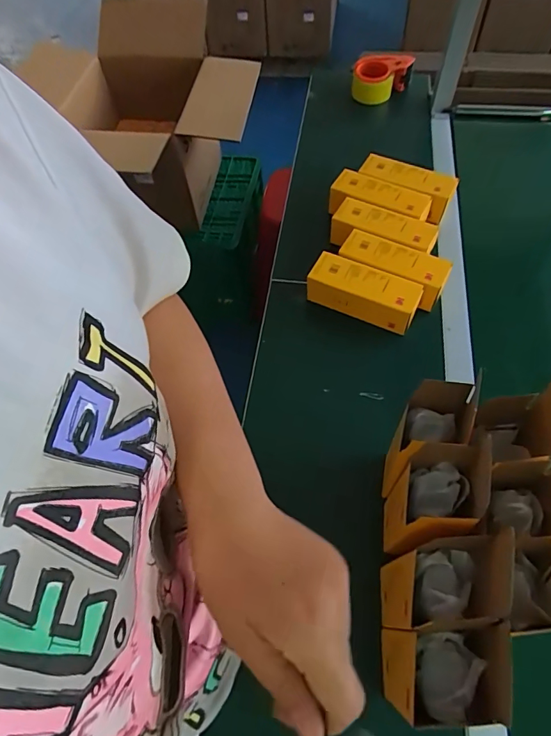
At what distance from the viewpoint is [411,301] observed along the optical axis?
0.669m

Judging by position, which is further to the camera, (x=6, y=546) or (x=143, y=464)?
(x=143, y=464)

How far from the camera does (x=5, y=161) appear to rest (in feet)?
0.597

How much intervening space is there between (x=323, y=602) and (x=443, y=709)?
20.4 cm

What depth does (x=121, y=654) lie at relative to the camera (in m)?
0.179

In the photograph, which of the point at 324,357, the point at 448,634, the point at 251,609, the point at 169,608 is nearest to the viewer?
the point at 251,609

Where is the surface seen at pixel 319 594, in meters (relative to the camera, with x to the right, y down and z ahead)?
(0.023, 0.118, 0.230)

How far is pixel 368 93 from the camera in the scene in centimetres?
104.2

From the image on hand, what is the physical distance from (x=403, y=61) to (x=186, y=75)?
66.7 centimetres

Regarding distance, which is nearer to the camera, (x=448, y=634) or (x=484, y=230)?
(x=448, y=634)

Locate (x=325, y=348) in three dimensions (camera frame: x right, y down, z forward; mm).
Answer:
(107, -41, 939)

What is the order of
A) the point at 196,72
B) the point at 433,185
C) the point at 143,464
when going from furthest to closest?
the point at 196,72 > the point at 433,185 > the point at 143,464

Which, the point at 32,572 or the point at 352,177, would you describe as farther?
the point at 352,177

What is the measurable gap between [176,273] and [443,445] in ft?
0.943

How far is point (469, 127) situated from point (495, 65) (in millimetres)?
470

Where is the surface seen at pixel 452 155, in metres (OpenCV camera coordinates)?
(0.447, -0.534, 1.100)

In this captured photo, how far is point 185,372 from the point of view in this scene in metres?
0.337

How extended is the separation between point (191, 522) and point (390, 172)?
765mm

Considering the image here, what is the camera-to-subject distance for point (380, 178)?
821mm

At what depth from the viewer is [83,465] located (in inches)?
6.82

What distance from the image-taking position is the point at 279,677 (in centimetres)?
22.1

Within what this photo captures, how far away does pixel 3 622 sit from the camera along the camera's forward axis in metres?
0.150

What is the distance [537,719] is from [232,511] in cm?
45.7
